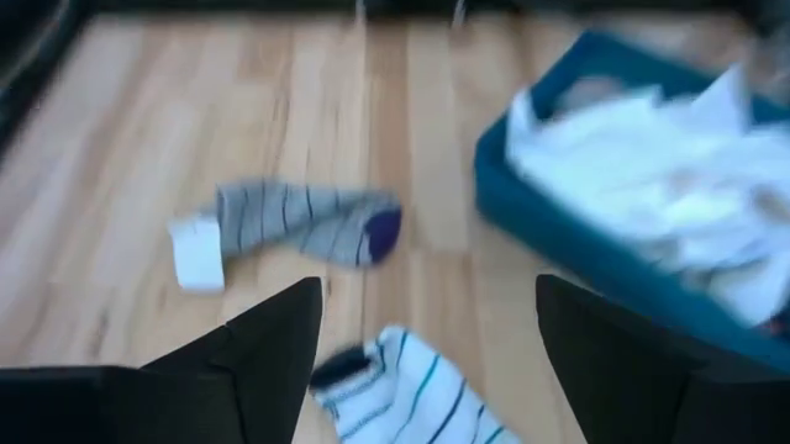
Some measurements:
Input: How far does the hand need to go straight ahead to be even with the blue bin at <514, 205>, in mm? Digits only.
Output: 165
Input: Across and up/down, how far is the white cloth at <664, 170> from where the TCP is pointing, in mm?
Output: 150 right; 5 up
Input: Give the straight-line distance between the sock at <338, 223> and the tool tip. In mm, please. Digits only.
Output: 201
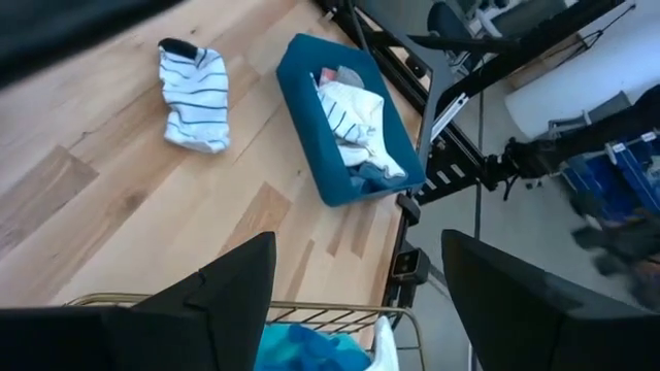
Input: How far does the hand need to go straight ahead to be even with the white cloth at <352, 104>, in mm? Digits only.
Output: 425
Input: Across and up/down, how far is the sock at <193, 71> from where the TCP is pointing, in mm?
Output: 178 left; 52 up
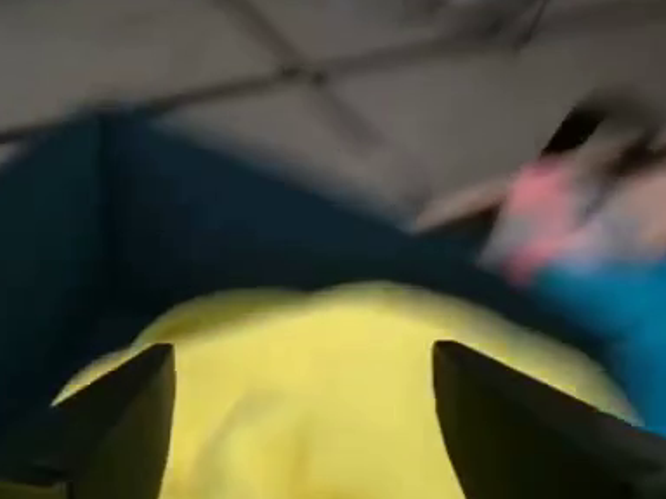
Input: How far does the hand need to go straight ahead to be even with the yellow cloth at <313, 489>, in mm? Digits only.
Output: 97
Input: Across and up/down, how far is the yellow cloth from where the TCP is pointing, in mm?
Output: 12 right; 113 down
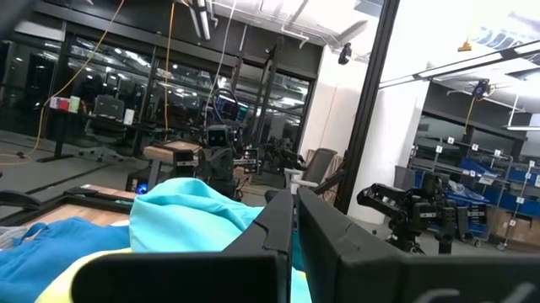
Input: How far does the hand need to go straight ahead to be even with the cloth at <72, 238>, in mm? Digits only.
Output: 219
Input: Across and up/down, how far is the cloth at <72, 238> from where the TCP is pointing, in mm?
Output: 292 left; 186 down
